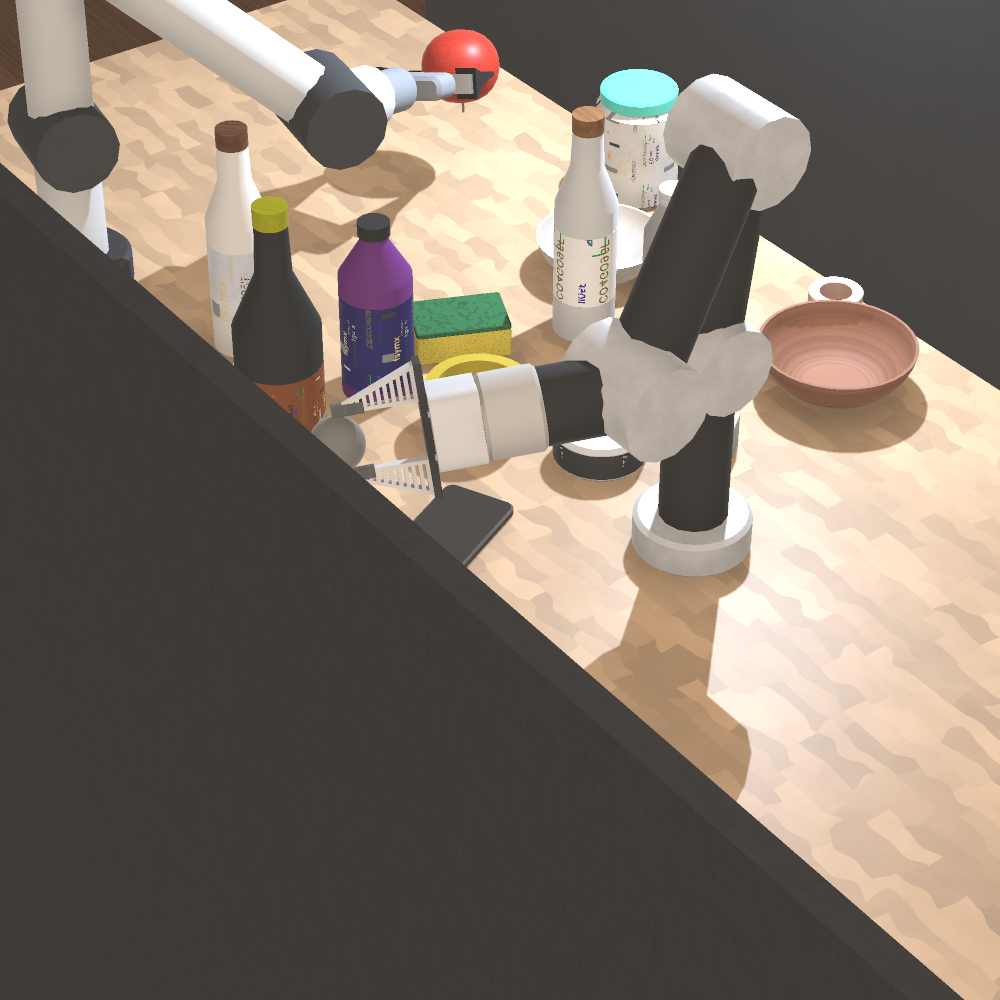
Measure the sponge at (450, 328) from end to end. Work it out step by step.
True span ≈ 9.1 cm
Edges: (414, 333), (510, 322)
Span in pixels = sqrt((510 - 414)^2 + (333 - 322)^2) = 97 px
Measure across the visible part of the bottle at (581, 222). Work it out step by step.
True span ≈ 5.9 cm
Edges: (554, 222), (617, 224)
Span in pixels = sqrt((617 - 554)^2 + (224 - 222)^2) = 63 px
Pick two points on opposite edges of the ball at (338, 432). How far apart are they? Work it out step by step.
True span ≈ 3.9 cm
Edges: (323, 419), (363, 453)
Span in pixels = sqrt((363 - 323)^2 + (453 - 419)^2) = 52 px
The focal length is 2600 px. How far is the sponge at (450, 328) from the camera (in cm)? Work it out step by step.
Distance = focal length * true span / span in pixels = 2600 * 9.1 / 97 = 243.9 cm
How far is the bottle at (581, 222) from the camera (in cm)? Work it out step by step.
Distance = focal length * true span / span in pixels = 2600 * 5.9 / 63 = 243.5 cm
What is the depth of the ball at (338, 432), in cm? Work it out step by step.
Distance = focal length * true span / span in pixels = 2600 * 3.9 / 52 = 195.0 cm
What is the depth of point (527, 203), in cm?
269.4
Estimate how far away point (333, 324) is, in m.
2.512
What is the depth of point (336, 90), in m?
2.386
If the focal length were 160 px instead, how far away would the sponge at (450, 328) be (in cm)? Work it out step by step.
Distance = focal length * true span / span in pixels = 160 * 9.1 / 97 = 15.0 cm
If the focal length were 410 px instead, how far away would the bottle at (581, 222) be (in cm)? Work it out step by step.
Distance = focal length * true span / span in pixels = 410 * 5.9 / 63 = 38.4 cm
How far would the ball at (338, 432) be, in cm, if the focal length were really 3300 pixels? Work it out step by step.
Distance = focal length * true span / span in pixels = 3300 * 3.9 / 52 = 247.5 cm
